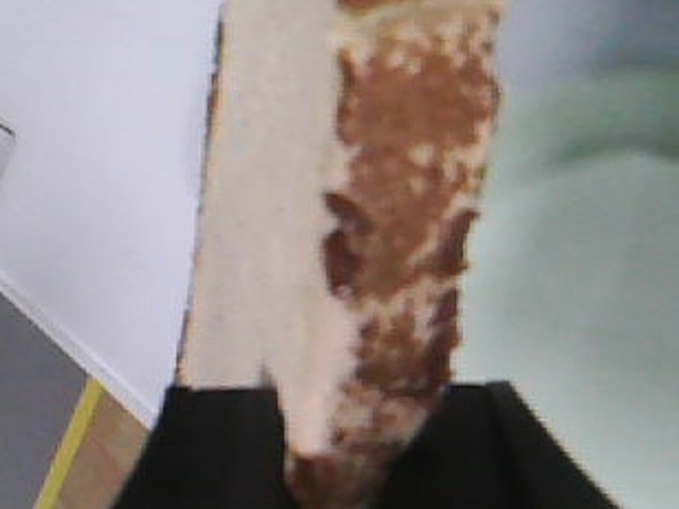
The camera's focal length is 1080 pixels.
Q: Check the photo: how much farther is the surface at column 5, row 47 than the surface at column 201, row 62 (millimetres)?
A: 151 millimeters
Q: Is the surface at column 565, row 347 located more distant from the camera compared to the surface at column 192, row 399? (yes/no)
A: yes
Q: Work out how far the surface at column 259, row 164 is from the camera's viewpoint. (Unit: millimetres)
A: 133 millimeters
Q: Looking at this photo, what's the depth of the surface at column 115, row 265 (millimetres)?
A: 476 millimeters
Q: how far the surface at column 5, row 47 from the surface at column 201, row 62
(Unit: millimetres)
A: 204 millimeters
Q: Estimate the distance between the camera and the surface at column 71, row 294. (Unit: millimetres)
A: 499 millimeters
